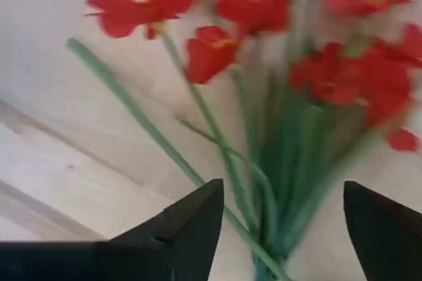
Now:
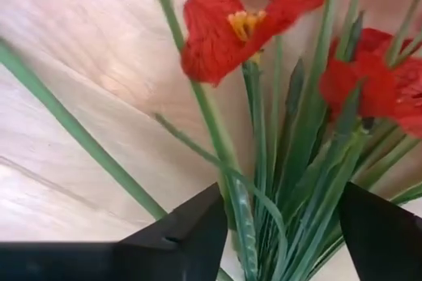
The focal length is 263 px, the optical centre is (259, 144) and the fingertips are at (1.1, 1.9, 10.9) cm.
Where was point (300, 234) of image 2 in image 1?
[284, 189]
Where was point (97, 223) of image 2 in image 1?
[143, 197]
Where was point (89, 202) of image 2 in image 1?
[136, 179]
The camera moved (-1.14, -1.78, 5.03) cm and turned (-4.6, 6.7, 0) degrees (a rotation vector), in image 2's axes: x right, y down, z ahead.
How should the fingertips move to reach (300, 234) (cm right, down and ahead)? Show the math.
In image 1: (284, 189)
Lens distortion: small
Corrected for the turn = (284, 189) rotated by (4.6, -6.7, 0) degrees = (253, 167)
Disparity in y = 167 − 234 = -67 px
Pixels from centre = 167 − 144 = 23 px
Depth = (focal length × move down − pixels from centre × move ahead) ÷ disparity = (263 × (-1.78) − 23 × 5.03) ÷ (-67) = (-468.14 − 115.69) ÷ (-67) = -583.83 ÷ (-67) = 8.7 cm
Right of the camera = (x − centre x) × depth ÷ focal length = (300 − 259) × 8.7 ÷ 263 = 1.4 cm
Down from the camera = (y − centre y) × depth ÷ focal length = (234 − 144) × 8.7 ÷ 263 = 3.0 cm
Offset = (right, down, depth) − fingertips = (1.4, 3.0, 8.7) − (1.1, 1.9, 10.9) = (0.3, 1.1, -2.2) cm
Would closing now pinch that exact spot? yes
